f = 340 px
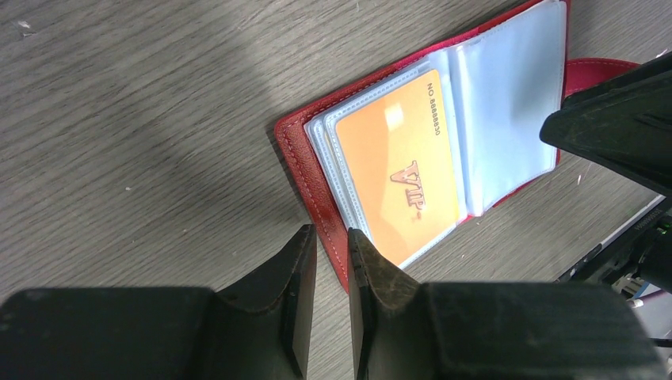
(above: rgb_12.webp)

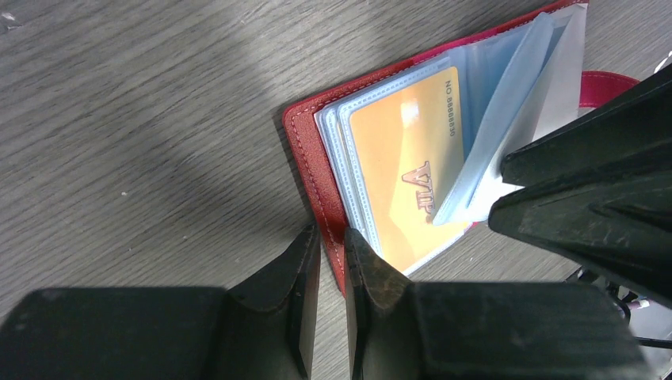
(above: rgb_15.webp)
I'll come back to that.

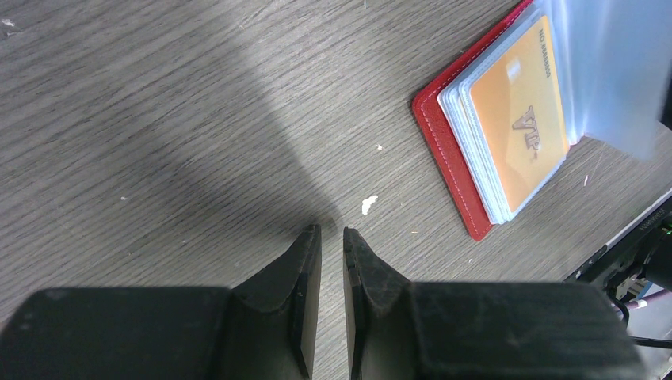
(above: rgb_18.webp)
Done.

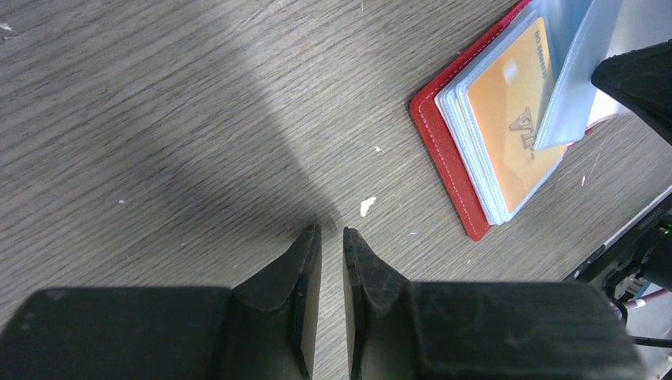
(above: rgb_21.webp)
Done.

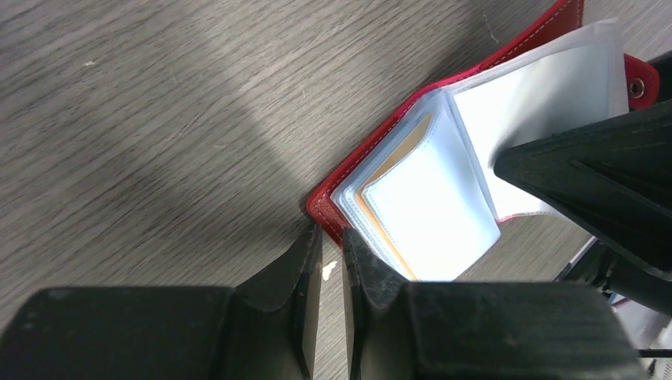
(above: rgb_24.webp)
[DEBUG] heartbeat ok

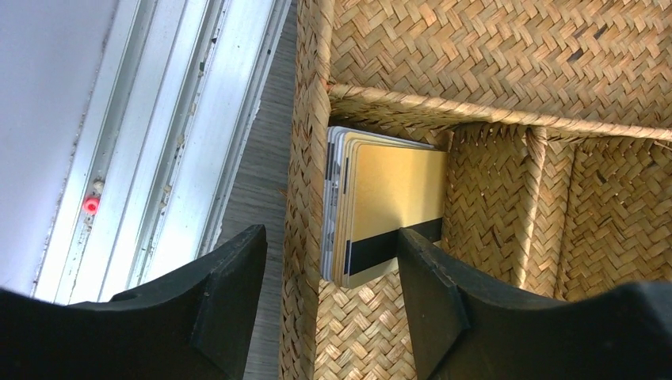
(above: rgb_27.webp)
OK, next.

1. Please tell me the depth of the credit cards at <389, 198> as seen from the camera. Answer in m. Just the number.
0.137
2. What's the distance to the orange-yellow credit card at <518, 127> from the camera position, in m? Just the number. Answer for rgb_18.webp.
0.167
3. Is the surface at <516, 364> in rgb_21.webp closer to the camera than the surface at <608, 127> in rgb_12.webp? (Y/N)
Y
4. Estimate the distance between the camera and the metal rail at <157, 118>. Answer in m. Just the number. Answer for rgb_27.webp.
0.171
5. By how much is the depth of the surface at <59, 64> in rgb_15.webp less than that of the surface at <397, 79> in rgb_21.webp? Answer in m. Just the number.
0.050
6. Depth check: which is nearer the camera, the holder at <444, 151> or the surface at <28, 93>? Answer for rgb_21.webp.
surface at <28, 93>
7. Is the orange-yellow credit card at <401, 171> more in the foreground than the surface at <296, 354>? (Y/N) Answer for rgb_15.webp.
N
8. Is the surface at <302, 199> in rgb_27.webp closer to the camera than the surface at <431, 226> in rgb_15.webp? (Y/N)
Y
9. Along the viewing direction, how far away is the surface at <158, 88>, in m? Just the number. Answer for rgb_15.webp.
0.104
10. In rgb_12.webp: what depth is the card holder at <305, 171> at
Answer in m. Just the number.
0.140
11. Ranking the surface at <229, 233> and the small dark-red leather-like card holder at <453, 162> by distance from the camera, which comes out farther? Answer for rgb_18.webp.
small dark-red leather-like card holder at <453, 162>
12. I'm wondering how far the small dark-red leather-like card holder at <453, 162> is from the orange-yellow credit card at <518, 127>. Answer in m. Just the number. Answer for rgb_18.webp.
0.038
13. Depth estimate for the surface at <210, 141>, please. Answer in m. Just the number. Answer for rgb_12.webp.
0.125
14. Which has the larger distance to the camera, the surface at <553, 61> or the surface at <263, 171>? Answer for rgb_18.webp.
surface at <553, 61>
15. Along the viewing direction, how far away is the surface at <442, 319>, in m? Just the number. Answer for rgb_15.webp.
0.032
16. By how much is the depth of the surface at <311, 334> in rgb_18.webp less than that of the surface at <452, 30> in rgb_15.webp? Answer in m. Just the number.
0.039
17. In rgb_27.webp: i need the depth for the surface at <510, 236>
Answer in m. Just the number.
0.142
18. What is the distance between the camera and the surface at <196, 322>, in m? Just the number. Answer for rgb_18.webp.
0.031
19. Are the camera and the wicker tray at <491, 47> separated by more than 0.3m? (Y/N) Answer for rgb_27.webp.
N
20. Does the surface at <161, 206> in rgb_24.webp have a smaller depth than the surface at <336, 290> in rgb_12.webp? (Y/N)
Y
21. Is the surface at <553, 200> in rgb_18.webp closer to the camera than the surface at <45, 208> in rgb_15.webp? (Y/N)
N
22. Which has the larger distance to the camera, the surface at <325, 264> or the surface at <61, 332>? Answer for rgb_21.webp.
surface at <325, 264>
